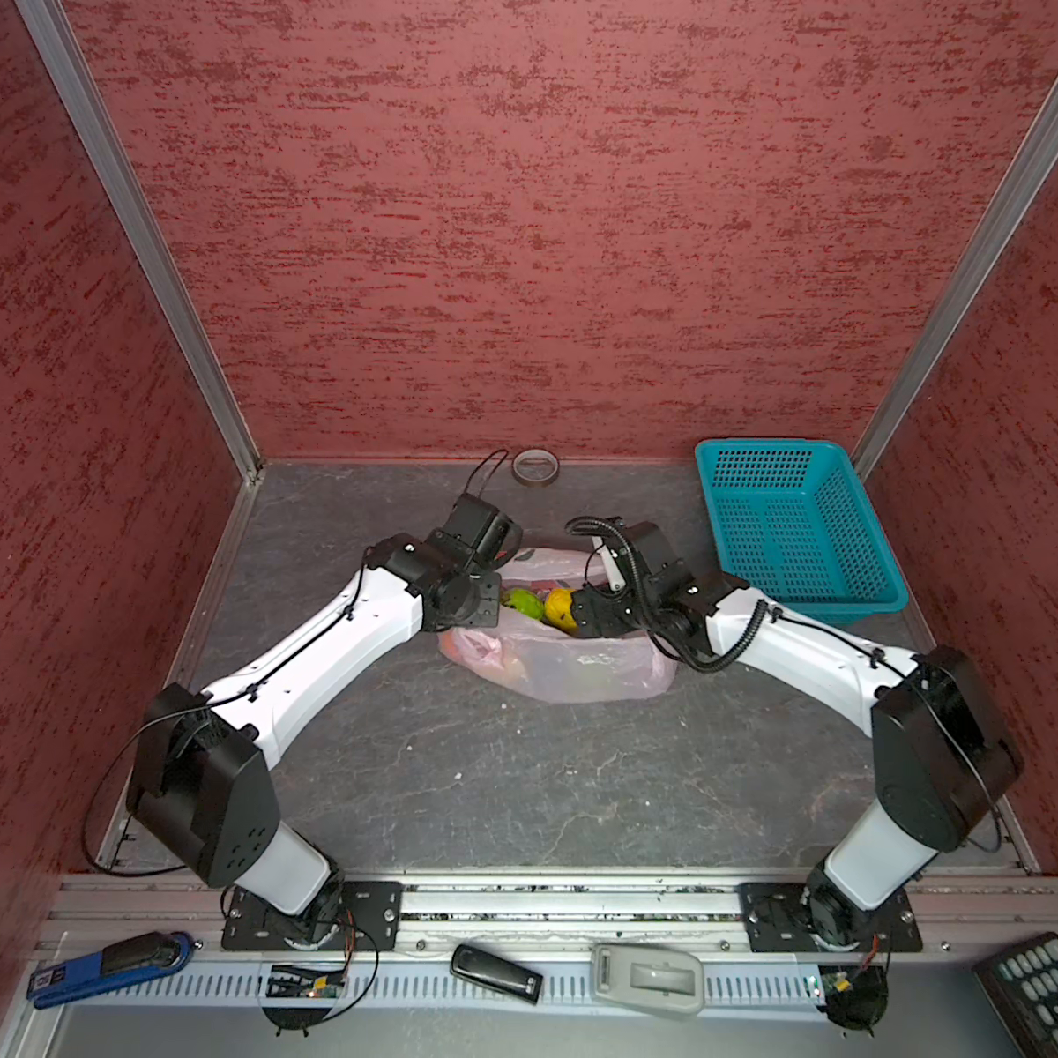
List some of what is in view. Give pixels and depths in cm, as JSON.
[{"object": "black remote stick", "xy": [473, 963], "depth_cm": 68.7}, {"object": "aluminium front rail", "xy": [495, 916], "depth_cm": 76.5}, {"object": "grey plastic handle device", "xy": [654, 978], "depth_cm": 69.4}, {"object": "black calculator keypad", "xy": [1042, 994], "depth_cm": 69.2}]
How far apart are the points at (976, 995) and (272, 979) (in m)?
0.772
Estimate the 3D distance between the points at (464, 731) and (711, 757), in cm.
34.5
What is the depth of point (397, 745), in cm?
88.7
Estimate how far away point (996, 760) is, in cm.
47.9
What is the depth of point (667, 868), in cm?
79.9
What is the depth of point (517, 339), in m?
1.052
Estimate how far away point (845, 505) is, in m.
1.084
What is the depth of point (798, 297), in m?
1.005
